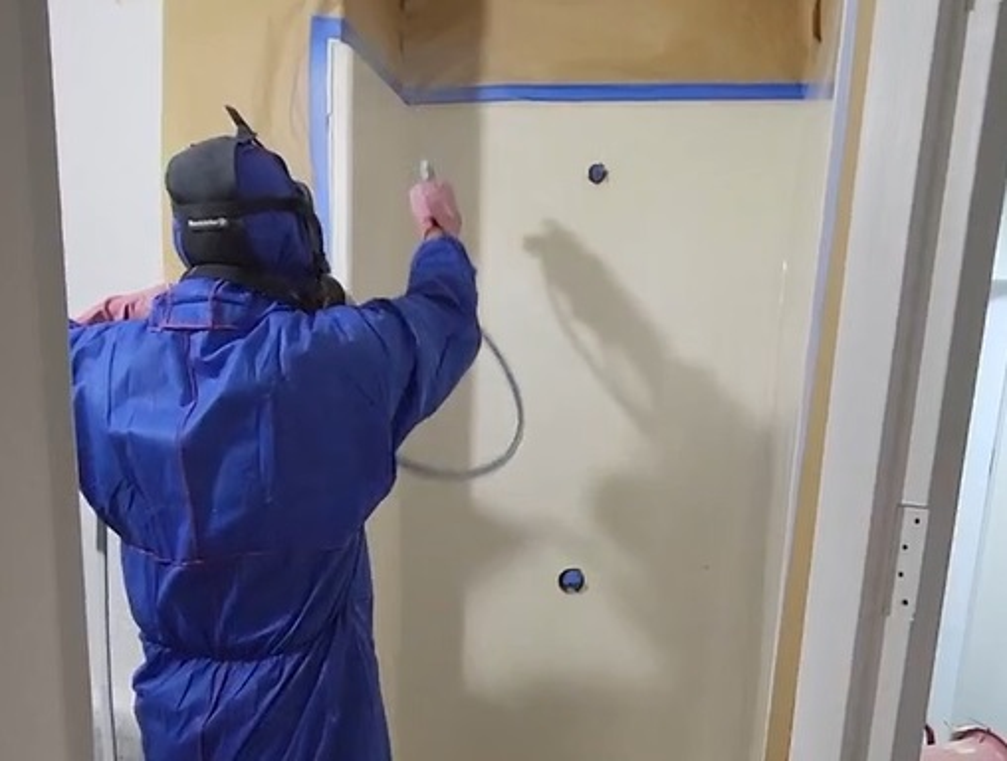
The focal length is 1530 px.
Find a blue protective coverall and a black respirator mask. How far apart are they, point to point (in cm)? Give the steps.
Blue protective coverall: pixel (260, 494), depth ≈ 240.5 cm
Black respirator mask: pixel (226, 224), depth ≈ 243.9 cm
Offset across the image ≈ 43.1 cm
Depth offset = 243.9 − 240.5 = 3.4 cm
Total distance = √(offset across the image² + depth offset²) = √(43.1² + 3.4²) = 43.2 cm
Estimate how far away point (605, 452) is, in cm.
318.7
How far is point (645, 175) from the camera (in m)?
3.075
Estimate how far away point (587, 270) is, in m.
3.133
